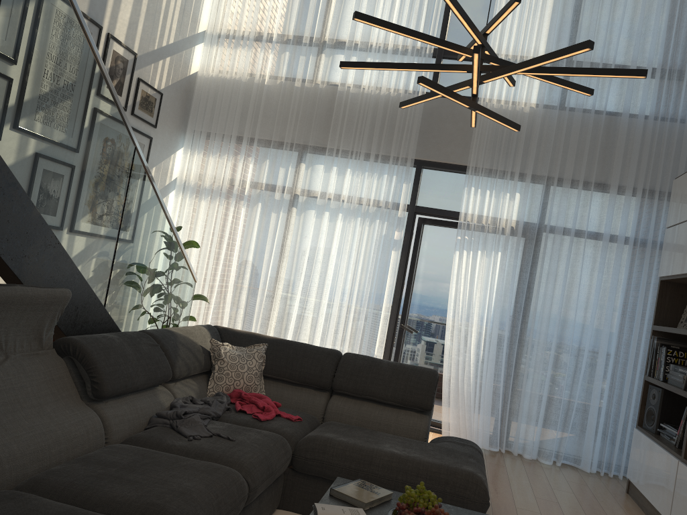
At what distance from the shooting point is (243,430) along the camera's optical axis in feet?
9.65

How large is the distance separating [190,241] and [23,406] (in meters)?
3.38

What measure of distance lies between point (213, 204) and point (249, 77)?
134 centimetres

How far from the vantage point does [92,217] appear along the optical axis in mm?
3001

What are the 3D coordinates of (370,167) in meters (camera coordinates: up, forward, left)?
(0.84, 5.53, -0.25)

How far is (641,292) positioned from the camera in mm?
4983

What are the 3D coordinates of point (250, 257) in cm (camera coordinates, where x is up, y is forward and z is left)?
(0, 584, 91)

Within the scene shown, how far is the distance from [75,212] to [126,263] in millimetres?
558

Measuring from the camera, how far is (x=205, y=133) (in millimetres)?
5892

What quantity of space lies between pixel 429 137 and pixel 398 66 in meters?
3.23

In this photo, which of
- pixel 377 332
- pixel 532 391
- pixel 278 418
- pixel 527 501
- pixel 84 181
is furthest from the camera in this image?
pixel 377 332

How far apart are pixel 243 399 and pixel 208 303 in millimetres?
2543

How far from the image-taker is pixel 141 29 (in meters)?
5.07

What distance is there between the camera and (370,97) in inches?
225

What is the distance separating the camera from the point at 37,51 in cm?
247

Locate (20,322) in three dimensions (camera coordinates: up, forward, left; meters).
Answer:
(-0.26, 2.41, 1.31)

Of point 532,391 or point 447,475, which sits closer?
point 447,475

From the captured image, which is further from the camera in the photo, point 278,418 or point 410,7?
point 410,7

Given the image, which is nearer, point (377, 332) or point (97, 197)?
point (97, 197)

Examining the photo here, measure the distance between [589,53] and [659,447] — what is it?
10.8 ft

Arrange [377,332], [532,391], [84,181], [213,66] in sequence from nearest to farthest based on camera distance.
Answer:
[84,181] → [532,391] → [377,332] → [213,66]

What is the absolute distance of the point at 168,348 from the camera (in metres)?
3.30

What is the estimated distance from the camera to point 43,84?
254cm
